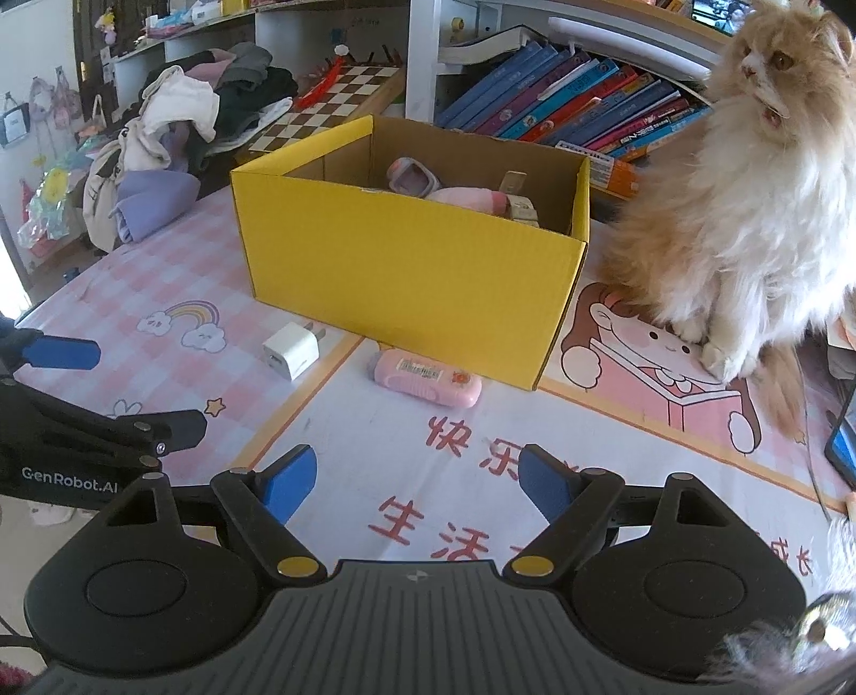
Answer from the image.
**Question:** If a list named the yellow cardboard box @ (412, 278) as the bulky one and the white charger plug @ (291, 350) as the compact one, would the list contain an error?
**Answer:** no

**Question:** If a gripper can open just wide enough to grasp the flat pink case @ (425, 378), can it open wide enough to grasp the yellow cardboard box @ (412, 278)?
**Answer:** no

